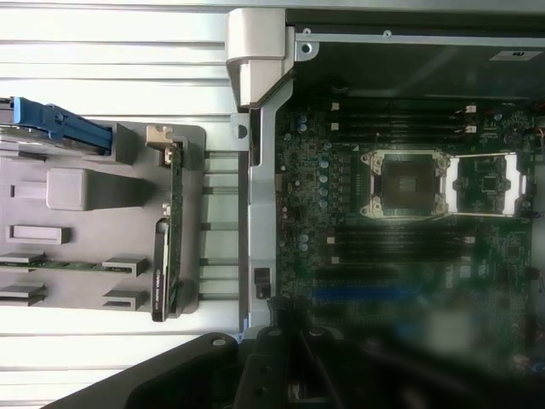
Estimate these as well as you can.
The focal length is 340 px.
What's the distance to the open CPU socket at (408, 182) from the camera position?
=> It's roughly 35.6cm from the lens.
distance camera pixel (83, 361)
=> Its depth is about 37.4cm.
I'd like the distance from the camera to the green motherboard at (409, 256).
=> Maybe 35.8cm.
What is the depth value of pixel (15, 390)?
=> Depth: 37.4cm.
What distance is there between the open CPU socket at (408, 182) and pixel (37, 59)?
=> 42.4cm or so.
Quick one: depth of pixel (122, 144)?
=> Roughly 33.5cm.
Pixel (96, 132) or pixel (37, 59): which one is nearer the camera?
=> Pixel (96, 132), by the look of it.
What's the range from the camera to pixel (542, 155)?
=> The camera is 34.9cm from pixel (542, 155).
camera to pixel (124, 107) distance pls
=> Around 36.7cm.
